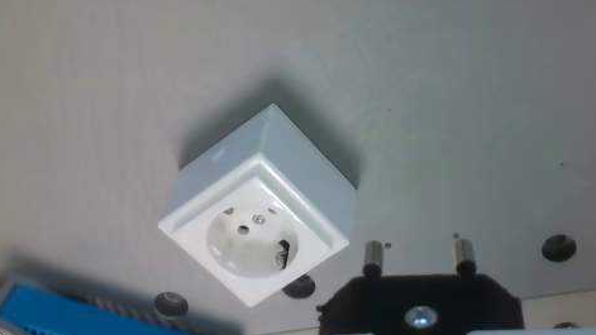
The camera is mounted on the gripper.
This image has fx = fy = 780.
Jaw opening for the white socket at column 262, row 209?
7.4 centimeters
